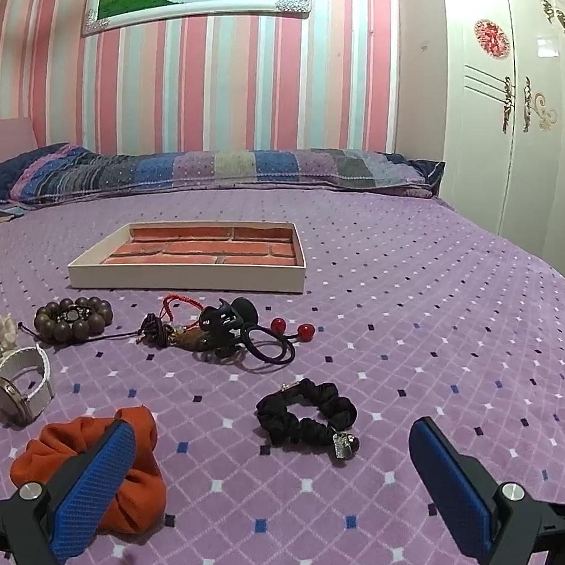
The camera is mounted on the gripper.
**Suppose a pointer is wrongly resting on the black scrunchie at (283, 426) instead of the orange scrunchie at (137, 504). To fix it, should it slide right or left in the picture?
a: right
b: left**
b: left

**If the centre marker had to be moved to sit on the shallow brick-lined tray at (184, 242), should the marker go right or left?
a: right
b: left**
b: left

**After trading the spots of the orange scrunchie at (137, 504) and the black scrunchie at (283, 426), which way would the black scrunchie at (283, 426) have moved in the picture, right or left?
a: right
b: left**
b: left

